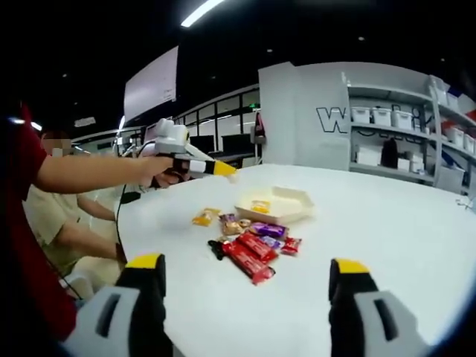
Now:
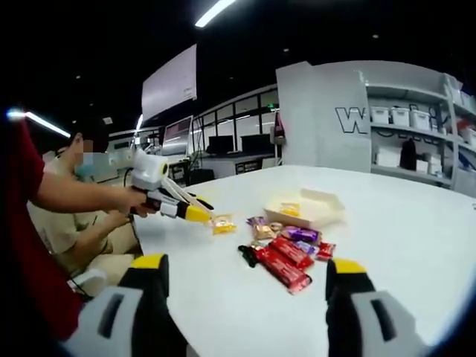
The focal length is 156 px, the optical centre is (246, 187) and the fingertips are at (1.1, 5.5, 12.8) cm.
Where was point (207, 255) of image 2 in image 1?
[182, 249]
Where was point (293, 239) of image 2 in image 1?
[259, 235]
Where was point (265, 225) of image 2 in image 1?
[234, 222]
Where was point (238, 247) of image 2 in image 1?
[208, 241]
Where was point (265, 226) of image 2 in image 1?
[234, 222]
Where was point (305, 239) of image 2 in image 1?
[271, 235]
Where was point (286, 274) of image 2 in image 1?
[249, 266]
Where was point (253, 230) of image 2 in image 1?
[223, 227]
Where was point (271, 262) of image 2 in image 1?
[236, 255]
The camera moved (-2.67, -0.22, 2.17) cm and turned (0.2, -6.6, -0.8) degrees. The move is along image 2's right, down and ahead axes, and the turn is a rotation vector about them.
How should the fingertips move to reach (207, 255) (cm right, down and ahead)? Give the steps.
Same point in image 1: (182, 249)
Lens distortion: too large to triangulate
Estimated depth ≈ 24.8 cm
Right of the camera ≈ -6.7 cm
Down from the camera ≈ 11.8 cm
Offset = (right, down, depth) - fingertips = (-6.7, 11.8, 24.8) - (1.1, 5.5, 12.8) = (-7.8, 6.3, 12.0) cm
If I closed now, would that point be between the fingertips? no
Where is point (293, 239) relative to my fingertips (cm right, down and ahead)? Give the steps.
Same point in image 1: (259, 235)
Lens distortion: too large to triangulate
Estimated depth ≈ 26.6 cm
Right of the camera ≈ 8.6 cm
Down from the camera ≈ 9.6 cm
Offset = (right, down, depth) - fingertips = (8.6, 9.6, 26.6) - (1.1, 5.5, 12.8) = (7.5, 4.1, 13.8) cm
If I closed now, would that point be between the fingertips? no
